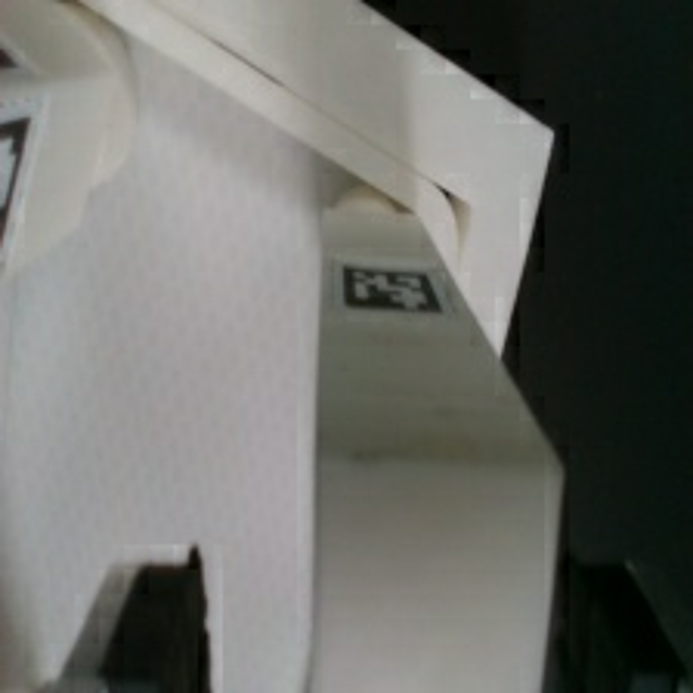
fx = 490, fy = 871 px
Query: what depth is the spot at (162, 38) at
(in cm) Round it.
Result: 15cm
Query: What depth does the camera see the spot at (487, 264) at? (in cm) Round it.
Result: 16cm
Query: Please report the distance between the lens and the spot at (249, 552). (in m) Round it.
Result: 0.21m
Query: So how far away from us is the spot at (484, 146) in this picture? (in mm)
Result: 155mm
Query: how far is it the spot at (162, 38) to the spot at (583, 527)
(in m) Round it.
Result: 0.19m
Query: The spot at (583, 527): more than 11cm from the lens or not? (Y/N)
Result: Y
